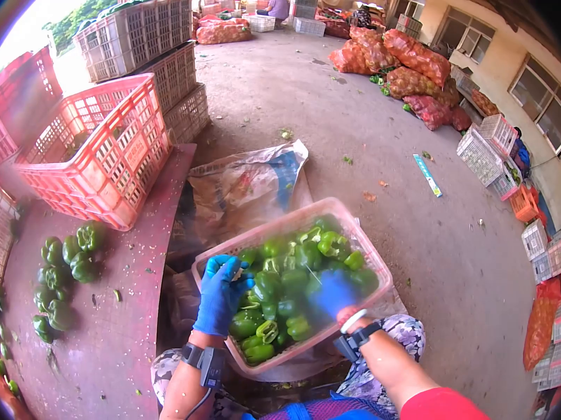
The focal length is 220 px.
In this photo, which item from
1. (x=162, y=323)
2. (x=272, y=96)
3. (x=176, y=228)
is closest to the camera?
(x=162, y=323)

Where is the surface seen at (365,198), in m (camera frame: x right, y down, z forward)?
(0.450, -0.066, 1.089)

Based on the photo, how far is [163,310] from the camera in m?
0.64

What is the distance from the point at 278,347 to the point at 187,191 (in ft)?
2.39

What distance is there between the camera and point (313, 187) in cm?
108.5

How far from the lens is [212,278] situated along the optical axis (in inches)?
13.77

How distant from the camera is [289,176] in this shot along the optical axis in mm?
1072

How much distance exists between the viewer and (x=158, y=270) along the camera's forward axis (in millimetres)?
442

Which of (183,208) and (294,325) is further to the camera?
(183,208)

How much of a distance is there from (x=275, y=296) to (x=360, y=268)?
12.22 inches

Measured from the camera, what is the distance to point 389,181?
1.19 metres

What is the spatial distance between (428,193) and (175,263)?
1511 millimetres

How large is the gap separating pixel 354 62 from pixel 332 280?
8.049 ft

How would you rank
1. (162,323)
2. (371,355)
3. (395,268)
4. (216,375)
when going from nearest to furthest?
(216,375) < (371,355) < (162,323) < (395,268)

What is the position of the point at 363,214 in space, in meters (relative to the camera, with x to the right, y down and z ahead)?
(0.422, 0.017, 1.039)

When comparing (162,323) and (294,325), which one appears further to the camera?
(162,323)

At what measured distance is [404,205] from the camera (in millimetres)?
1108

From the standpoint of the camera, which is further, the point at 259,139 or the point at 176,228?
the point at 259,139

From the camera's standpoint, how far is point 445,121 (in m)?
1.82

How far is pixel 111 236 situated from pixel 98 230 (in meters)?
0.05

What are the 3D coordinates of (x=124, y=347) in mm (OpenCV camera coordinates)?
(-371, 319, 331)

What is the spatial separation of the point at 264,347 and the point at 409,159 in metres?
1.50

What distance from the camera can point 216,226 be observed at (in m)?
0.88
